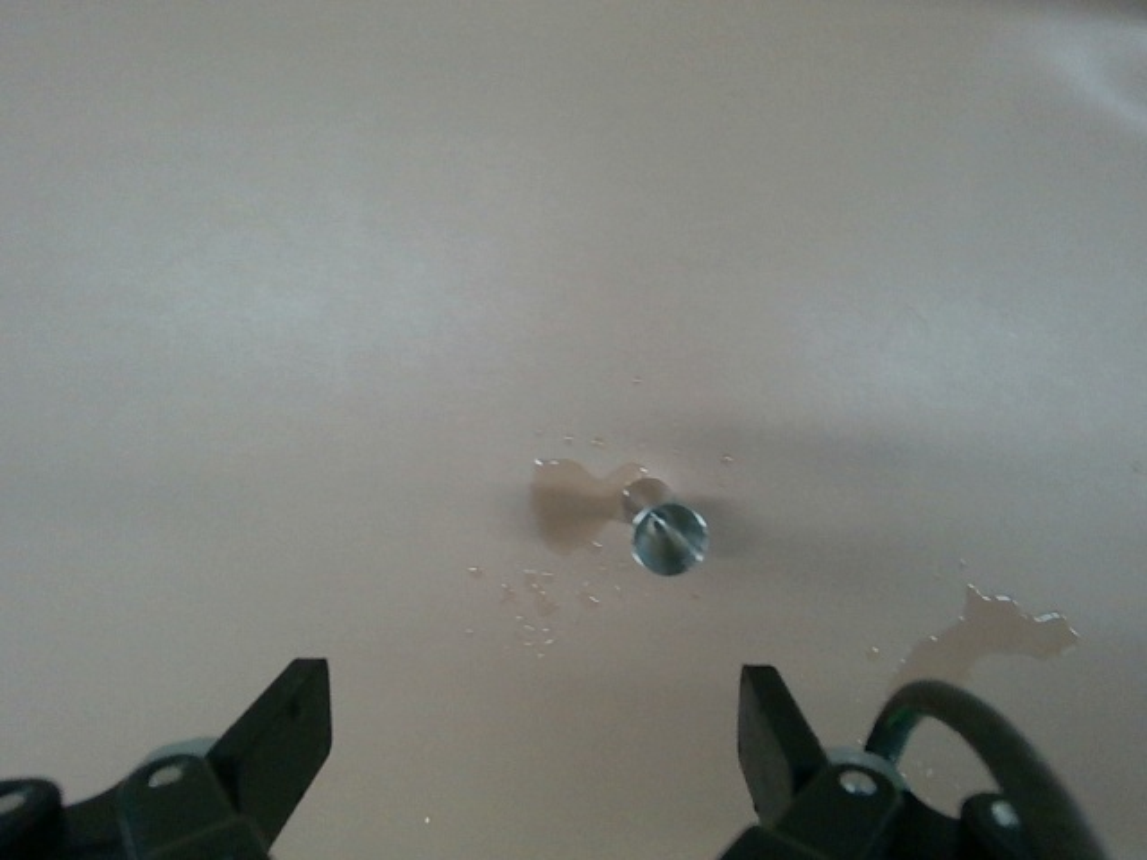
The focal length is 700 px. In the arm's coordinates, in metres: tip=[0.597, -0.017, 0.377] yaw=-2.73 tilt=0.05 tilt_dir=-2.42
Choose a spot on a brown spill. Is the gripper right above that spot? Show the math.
Brown spill: at (576, 502)
Spot straight below the gripper: (544, 482)
Offset right in the picture ≈ 0.025 m
Offset up in the picture ≈ -0.018 m
Picture right, in the arm's axes = (cos(yaw), sin(yaw)) = (cos(-2.73), sin(-2.73)) = (-0.916, -0.400)
Picture up, in the arm's axes = (-sin(yaw), cos(yaw)) = (0.400, -0.916)
Move = offset right × picture right + offset up × picture up = 0.025 × (-0.916, -0.400) + (-0.018) × (0.400, -0.916) = (-0.030, 0.006) m
Goal = tip + move = (0.597, -0.017) + (-0.030, 0.006) = (0.567, -0.011) m
Length of the move = √((-0.030)² + 0.006²) = 0.031 m
Lined up (within 0.02 m)? 0.031 ≥ 0.02, so no
